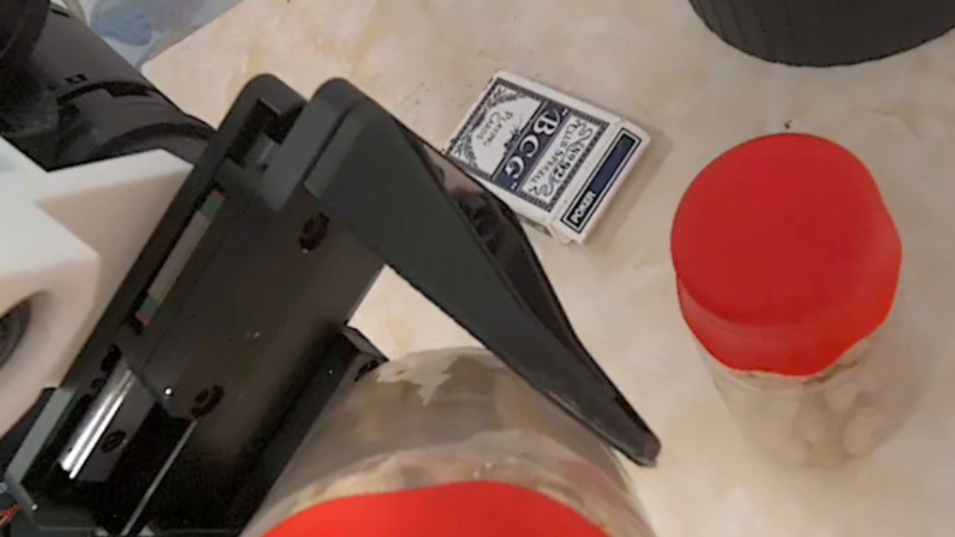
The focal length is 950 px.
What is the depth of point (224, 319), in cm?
18.8
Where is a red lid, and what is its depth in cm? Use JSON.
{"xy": [782, 221], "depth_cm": 29.5}
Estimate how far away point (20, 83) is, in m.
0.21
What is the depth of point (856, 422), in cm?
35.1
